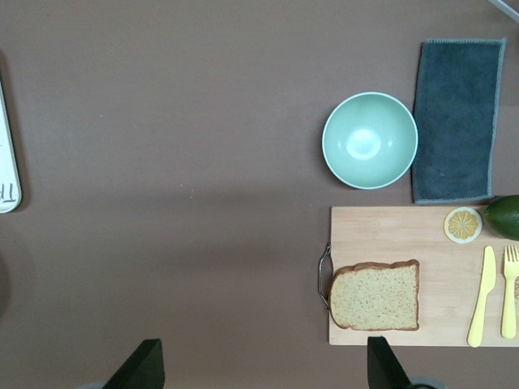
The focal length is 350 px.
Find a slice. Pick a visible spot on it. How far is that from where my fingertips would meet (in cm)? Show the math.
Where the fingertips would meet: at (266, 342), depth: about 16.4 cm
Slice: at (373, 296), depth: about 54.9 cm
Ahead = object depth - fingertip depth = 54.9 - 16.4 = 38.5 cm
Right of the fingertips: about 14.5 cm
Down from the fingertips: about 6.7 cm
Total distance = sqrt(ahead^2 + right^2 + down^2) = sqrt(38.5^2 + 14.5^2 + 6.7^2) = 41.7 cm
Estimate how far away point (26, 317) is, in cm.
60.8
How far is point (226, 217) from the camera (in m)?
0.562
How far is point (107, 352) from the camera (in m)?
0.614
